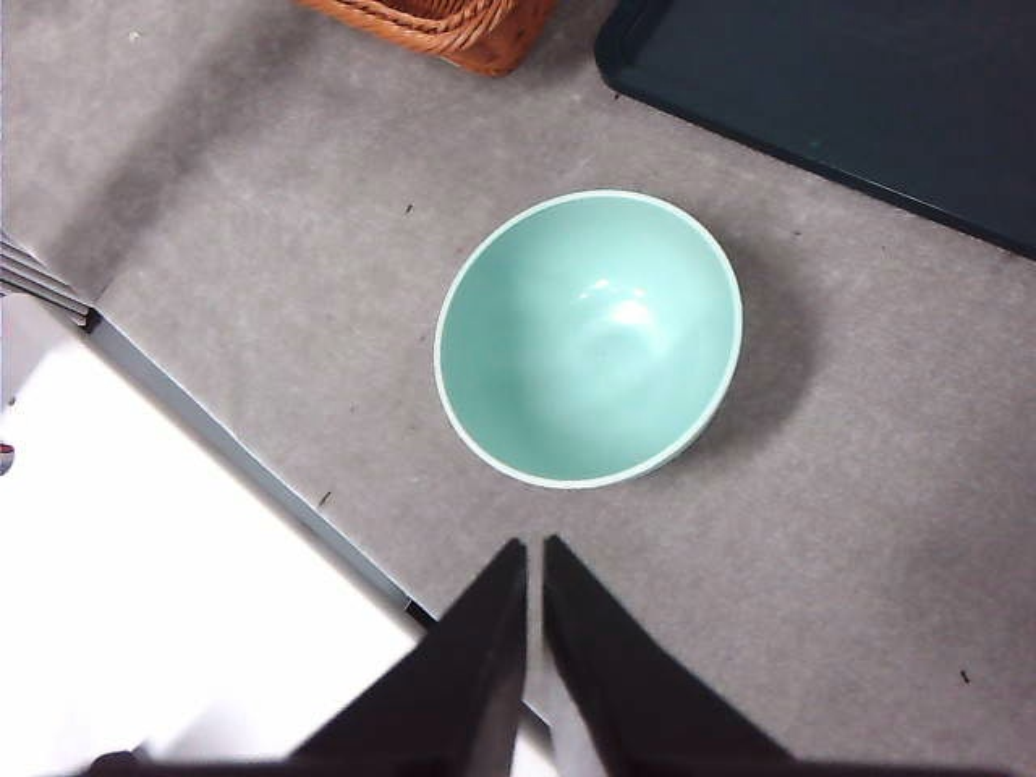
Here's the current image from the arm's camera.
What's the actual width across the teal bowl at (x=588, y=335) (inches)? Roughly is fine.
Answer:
5 in
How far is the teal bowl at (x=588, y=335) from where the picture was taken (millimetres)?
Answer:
331 mm
